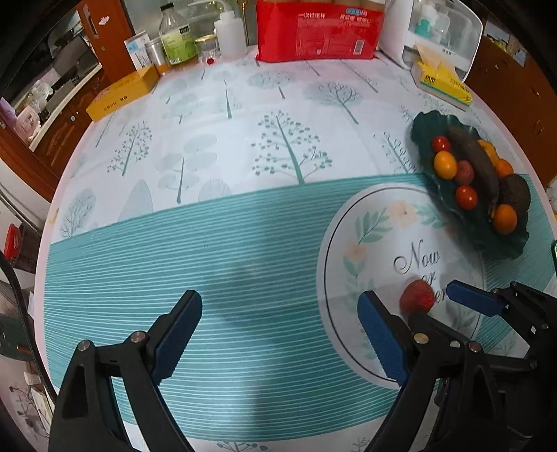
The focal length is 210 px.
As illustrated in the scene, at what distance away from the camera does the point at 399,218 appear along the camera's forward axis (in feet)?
0.610

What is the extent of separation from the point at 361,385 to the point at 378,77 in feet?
1.603

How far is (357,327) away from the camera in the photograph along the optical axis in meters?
0.151

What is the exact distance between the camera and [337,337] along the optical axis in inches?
5.90

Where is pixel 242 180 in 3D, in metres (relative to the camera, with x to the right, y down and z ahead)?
(-0.036, -0.056, 0.211)

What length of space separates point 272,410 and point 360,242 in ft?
0.532

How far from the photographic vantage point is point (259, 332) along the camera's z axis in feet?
0.507

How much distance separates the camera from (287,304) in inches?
6.39

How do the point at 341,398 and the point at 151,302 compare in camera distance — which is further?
the point at 151,302

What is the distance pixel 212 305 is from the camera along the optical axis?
164mm

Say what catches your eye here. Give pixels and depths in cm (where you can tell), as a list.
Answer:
- white case (445, 31)
- yellow box (120, 93): 30.0 cm

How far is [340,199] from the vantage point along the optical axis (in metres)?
0.196

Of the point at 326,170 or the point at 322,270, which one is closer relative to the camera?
the point at 322,270

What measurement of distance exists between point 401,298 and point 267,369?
0.397ft

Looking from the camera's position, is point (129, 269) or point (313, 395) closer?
point (313, 395)

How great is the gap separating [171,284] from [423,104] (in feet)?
1.561

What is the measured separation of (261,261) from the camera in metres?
0.177

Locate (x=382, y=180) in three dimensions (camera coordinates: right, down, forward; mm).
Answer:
(112, -59, 204)
